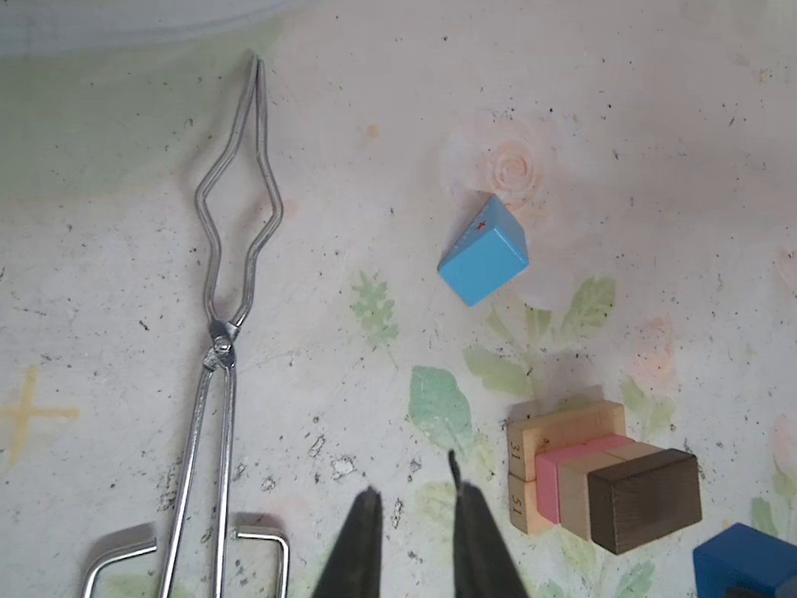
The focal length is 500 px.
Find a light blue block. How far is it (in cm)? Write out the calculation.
Position in the image: (481, 252)
Edge pixels: (464, 232), (511, 279)
Span in pixels = sqrt((511 - 464)**2 + (279 - 232)**2) = 66 px
Actual span ~ 3.4 cm
Distance = focal length * actual span / span in pixels = 500 * 3.4 / 66 = 25.8 cm
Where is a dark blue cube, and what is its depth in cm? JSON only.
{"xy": [748, 573], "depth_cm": 17.8}
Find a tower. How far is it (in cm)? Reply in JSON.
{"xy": [574, 469], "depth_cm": 24.2}
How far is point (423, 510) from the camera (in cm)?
24.9
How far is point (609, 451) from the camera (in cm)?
26.3
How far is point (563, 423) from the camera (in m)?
0.276
